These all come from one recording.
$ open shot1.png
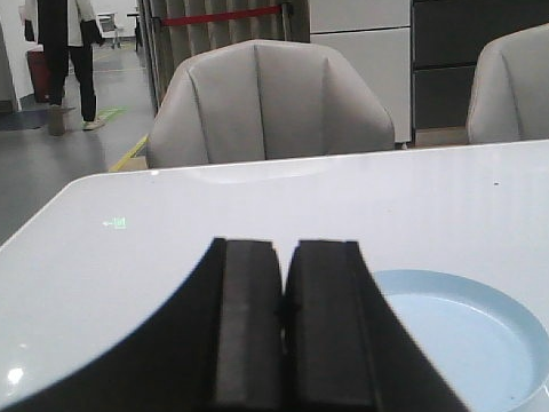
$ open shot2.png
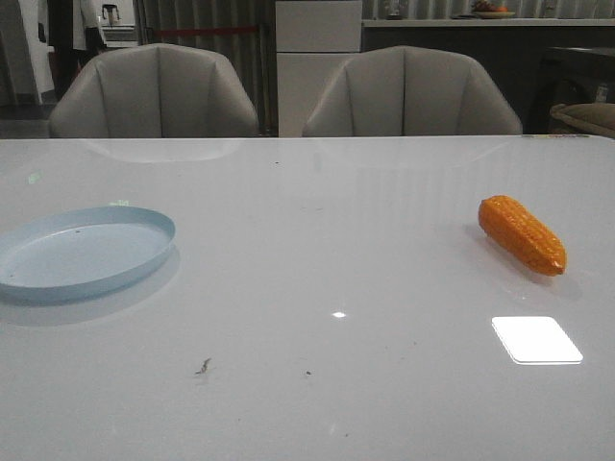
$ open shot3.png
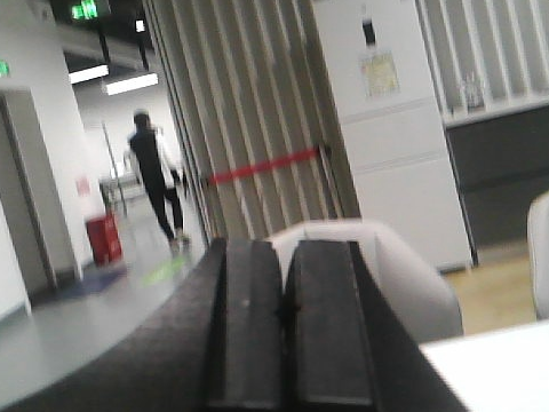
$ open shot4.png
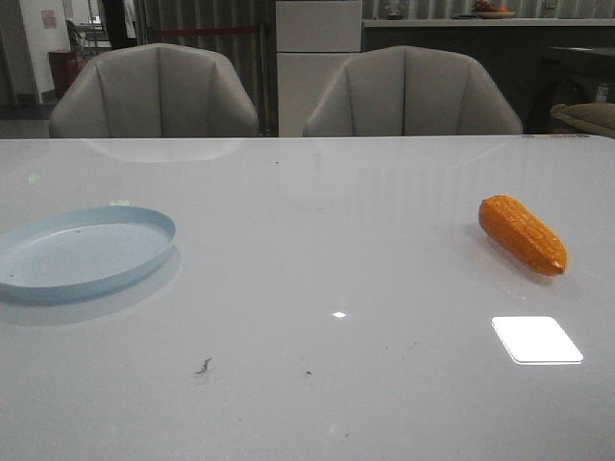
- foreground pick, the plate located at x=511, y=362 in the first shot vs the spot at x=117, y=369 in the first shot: the spot at x=117, y=369 in the first shot
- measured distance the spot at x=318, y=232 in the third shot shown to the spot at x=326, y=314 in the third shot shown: 120.6cm
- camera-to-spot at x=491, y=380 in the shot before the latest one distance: 80.9cm
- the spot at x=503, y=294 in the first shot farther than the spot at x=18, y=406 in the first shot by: 39.9cm
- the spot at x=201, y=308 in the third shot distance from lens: 9.1cm
